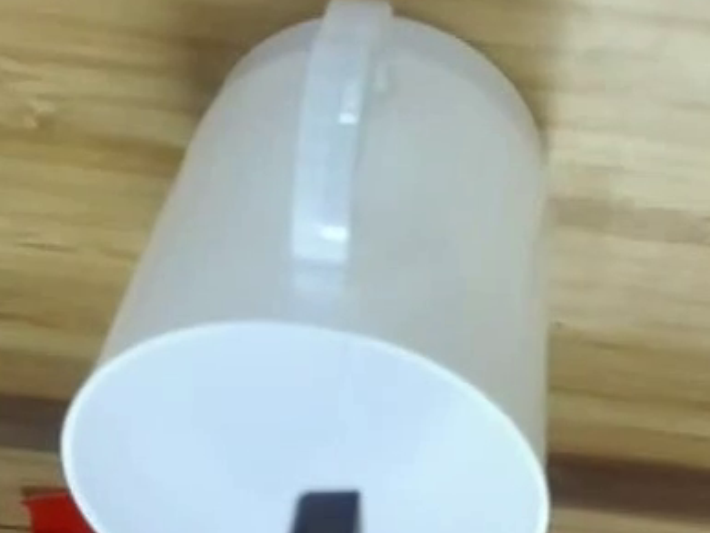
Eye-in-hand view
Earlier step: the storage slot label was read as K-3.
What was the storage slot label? The storage slot label was K-3.
Can you tell how far the mug at x=429, y=228 is from the camera? Answer in a sentence. It's about 8.0 in away.
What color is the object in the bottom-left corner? Red
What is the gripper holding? Nothing clearly visible
what's the real distance the mug at x=429, y=228 to point x=376, y=510
Tell me briefly. Around 1.8 in, point to point.
In this image, is point x=540, y=211 over 23 in away from the camera? Write 1 for yes and 0 for no. 0
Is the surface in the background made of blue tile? No, it looks like wood
